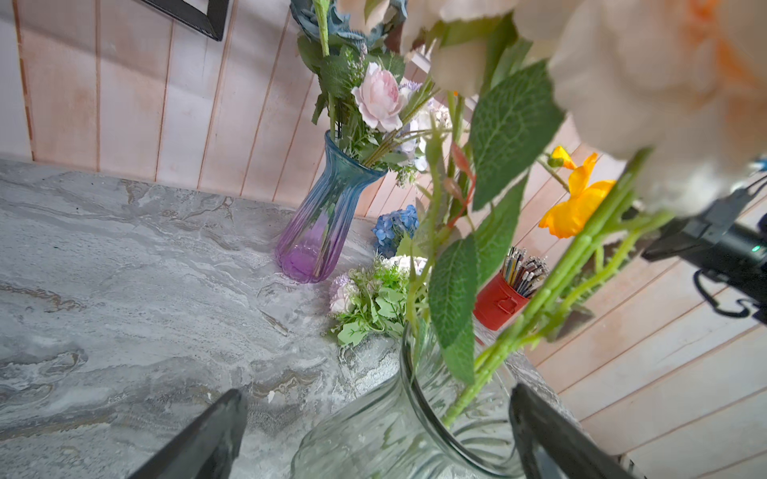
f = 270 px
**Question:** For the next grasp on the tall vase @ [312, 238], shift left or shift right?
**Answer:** left

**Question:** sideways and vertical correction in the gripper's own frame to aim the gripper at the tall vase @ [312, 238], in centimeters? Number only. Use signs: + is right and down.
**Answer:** -10, 9

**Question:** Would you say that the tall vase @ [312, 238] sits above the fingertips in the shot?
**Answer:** yes

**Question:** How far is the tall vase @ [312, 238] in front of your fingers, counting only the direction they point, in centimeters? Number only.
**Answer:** 31

